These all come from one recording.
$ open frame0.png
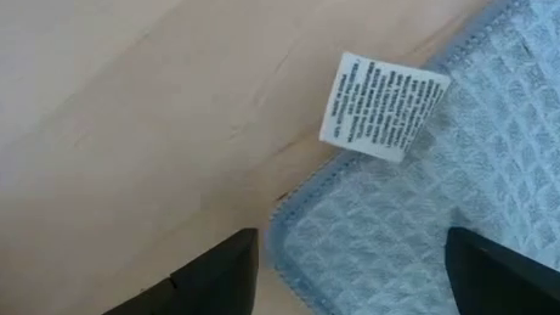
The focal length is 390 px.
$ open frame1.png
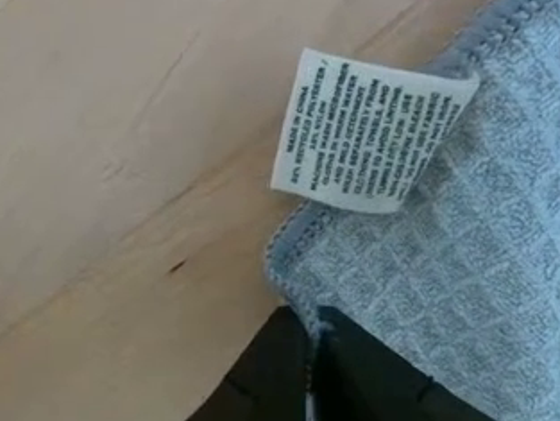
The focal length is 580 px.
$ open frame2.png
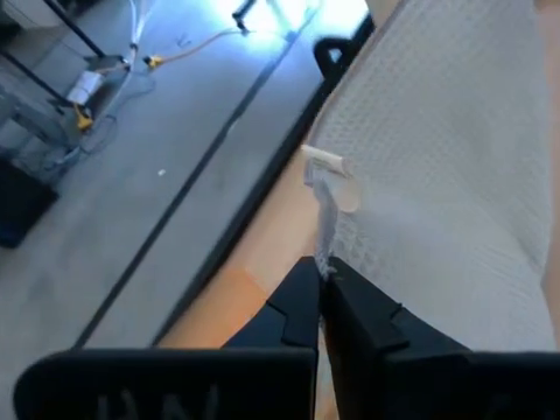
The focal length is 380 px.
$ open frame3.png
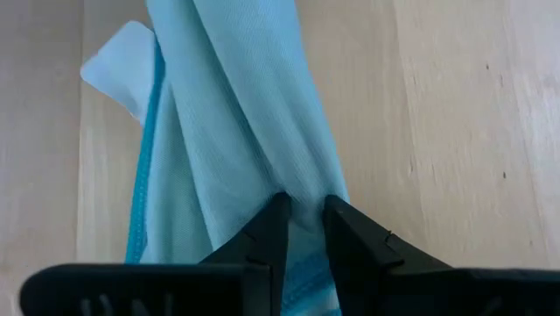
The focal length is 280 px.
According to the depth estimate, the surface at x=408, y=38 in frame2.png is 12.6 centimetres from the camera.
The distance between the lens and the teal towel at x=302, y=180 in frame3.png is 10.5 centimetres.
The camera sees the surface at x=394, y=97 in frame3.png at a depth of 11.4 centimetres.
